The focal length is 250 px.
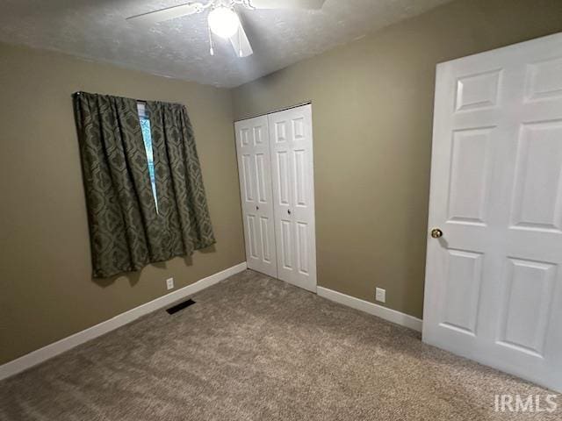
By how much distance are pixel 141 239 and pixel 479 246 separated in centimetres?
272

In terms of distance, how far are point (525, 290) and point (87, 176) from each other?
126 inches

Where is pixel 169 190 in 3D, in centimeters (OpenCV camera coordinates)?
(-116, -21, 255)

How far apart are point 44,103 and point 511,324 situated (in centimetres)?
358

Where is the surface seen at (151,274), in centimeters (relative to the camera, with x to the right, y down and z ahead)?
(-133, 66, 252)

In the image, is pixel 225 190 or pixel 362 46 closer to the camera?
pixel 362 46

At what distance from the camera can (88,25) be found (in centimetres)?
156

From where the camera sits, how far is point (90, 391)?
1639mm

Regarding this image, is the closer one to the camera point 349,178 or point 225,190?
point 349,178

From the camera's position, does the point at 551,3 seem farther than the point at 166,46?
No

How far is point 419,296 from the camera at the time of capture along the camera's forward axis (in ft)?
6.52

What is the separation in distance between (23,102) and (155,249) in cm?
149

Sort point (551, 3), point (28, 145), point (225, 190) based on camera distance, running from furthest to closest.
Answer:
point (225, 190)
point (28, 145)
point (551, 3)

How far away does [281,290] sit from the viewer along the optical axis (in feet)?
9.21

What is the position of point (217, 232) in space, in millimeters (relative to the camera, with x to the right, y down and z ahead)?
(-796, 280, 3070)

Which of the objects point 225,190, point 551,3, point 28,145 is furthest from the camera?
point 225,190

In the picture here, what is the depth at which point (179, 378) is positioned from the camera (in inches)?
66.9

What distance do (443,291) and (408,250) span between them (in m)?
0.37

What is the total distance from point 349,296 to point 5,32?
3.27 metres

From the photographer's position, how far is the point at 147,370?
5.85 ft

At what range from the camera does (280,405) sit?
4.78ft

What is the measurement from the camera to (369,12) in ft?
5.35

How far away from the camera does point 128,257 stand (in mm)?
2285
